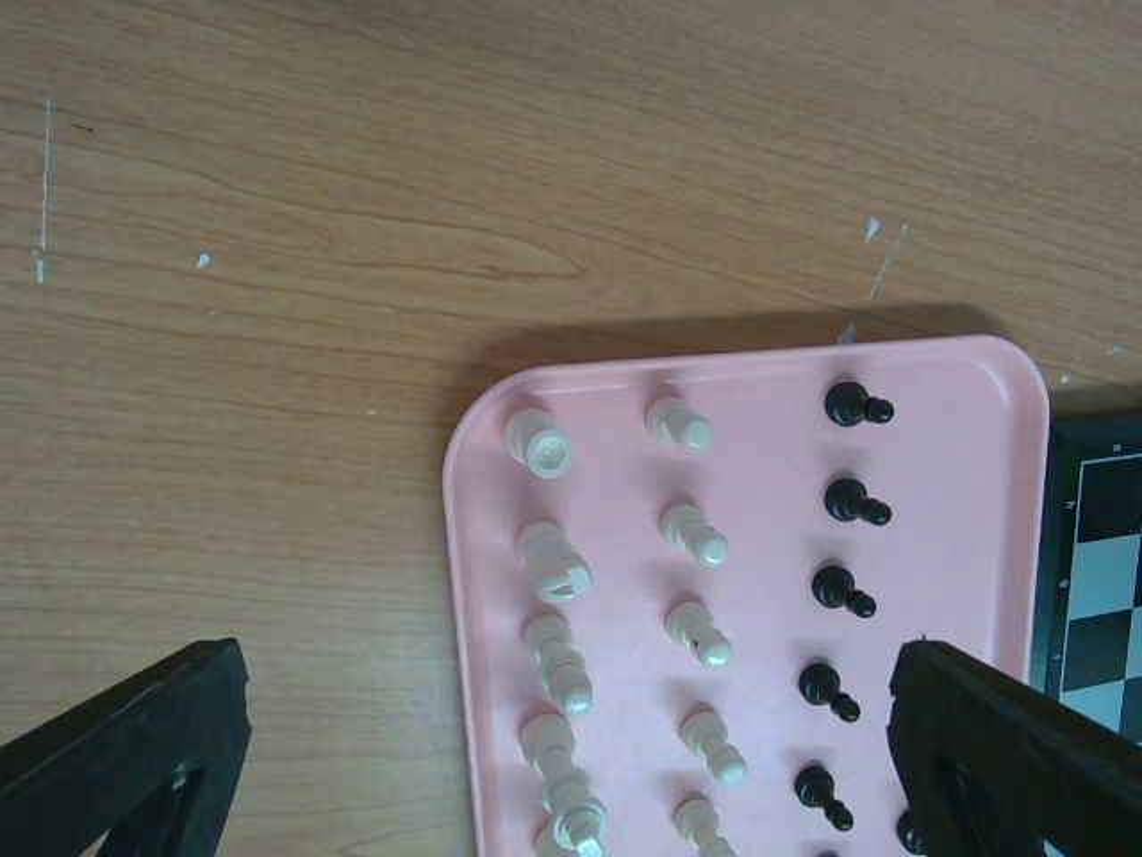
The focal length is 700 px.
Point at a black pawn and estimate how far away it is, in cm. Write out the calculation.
Location: (846, 499)
Opposite edges: (832, 486), (878, 526)
Apparent span = sqrt((878 - 832)^2 + (526 - 486)^2) = 61 px
Real span: about 2.0 cm
Distance from the camera = focal length * real span / apparent span = 700 * 2.0 / 61 = 23.0 cm
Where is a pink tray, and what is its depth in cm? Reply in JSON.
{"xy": [957, 459], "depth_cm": 26.1}
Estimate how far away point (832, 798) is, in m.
0.265
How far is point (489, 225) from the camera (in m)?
0.209
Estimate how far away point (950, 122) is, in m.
0.239
